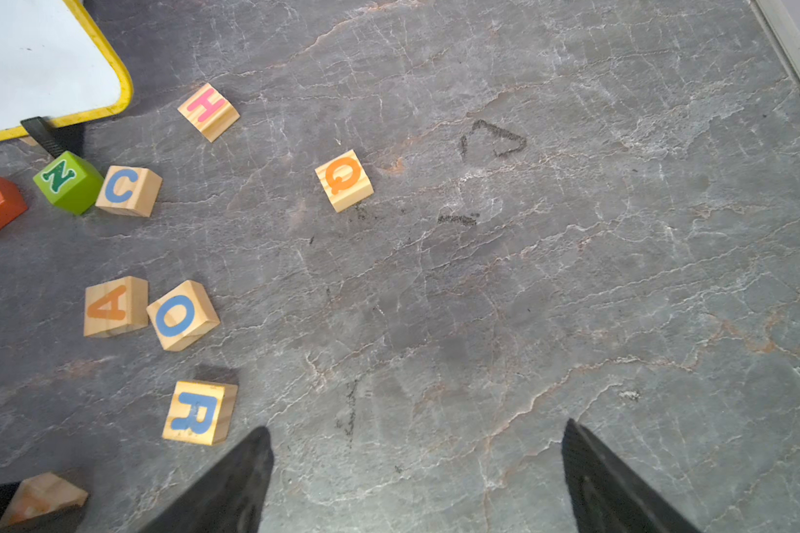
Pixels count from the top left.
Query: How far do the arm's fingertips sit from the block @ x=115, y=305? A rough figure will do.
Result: It's 22 cm.
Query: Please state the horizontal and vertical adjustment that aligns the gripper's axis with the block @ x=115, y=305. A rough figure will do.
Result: Move the gripper 19 cm left and 3 cm down.
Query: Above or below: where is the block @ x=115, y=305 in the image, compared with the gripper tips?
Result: In the image, the block @ x=115, y=305 is above the gripper tips.
